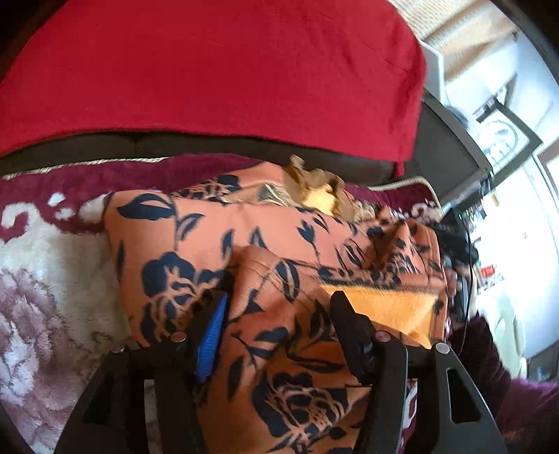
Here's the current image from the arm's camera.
Judging by depth only, is the spot at pixel column 420, row 387 nearer to the viewer than the big red cushion @ column 209, row 70?
Yes
What's the z-distance of the spot at pixel column 132, row 131 from the camera?
0.187 m
how far the big red cushion @ column 209, row 70 from the spot at pixel column 236, row 114
0.078 m
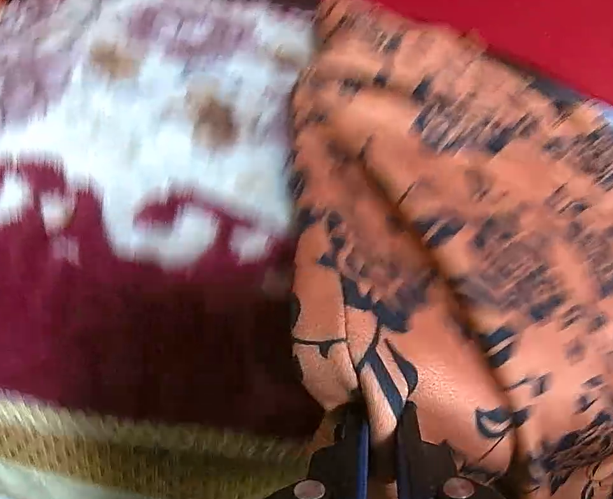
Judging by depth only, is the spot at pixel column 149, row 262 nearer to the viewer than the spot at pixel column 220, row 97?
Yes
What's the z-distance of the spot at pixel column 256, row 233 from the camera?
0.196 m
how far the spot at pixel column 247, row 4 from the spot at pixel column 220, row 97
0.233 m
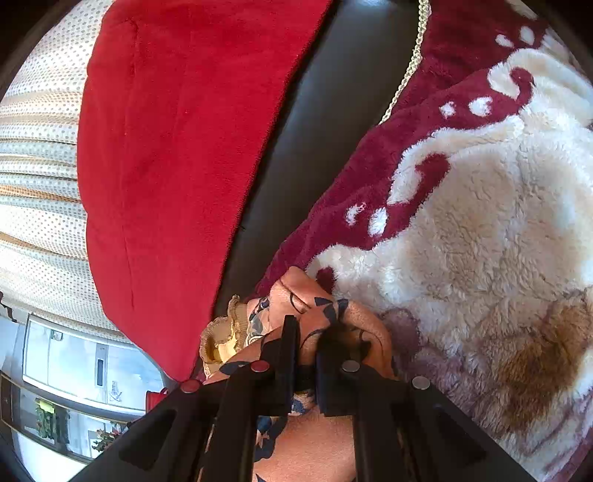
Judging by depth only, is the spot at pixel column 148, row 262 nearer to the viewer than the dark leather sofa seat @ column 315, row 148?
No
What's the z-distance of the spot at pixel column 217, row 84 from the camera?
0.171 m
how far the spot at pixel column 217, row 84 from the dark leather sofa seat @ column 315, row 148
0.129 m
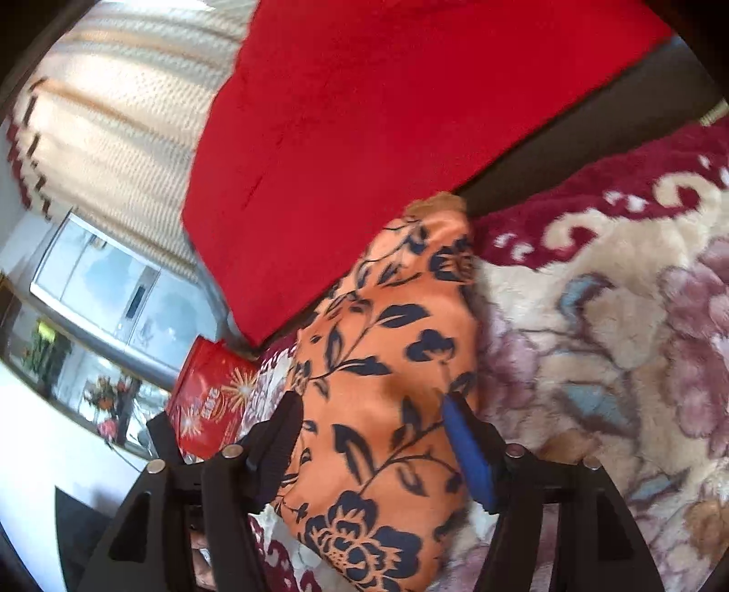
Judging by depth only, is the red printed box @ column 210, row 400 nearer to the viewer than the spot at pixel column 338, row 373?
No
What's the z-distance of the spot at pixel column 596, row 296 from the camera?
0.131 m
how far the red printed box @ column 210, row 400 from the spot at pixel column 319, row 543
0.645 m
